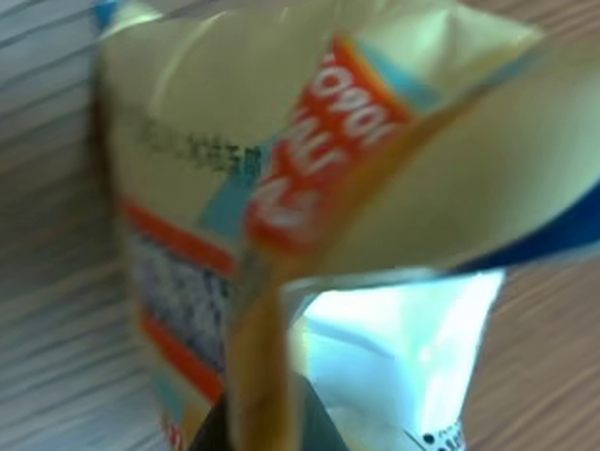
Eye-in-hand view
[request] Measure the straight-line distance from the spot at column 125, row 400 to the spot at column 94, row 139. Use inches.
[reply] 3.9in
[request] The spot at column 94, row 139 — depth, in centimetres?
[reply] 21.5cm
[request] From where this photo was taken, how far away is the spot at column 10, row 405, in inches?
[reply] 8.7in
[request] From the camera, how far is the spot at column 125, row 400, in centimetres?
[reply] 23.9cm
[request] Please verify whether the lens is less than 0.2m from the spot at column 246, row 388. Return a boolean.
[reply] true
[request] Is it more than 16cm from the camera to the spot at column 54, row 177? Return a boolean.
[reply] true
